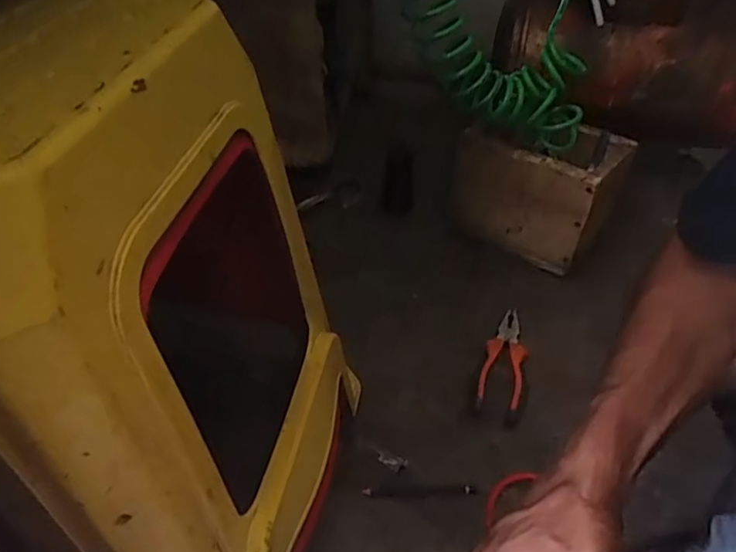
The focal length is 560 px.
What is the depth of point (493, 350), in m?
0.683
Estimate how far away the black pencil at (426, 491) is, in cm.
59.0
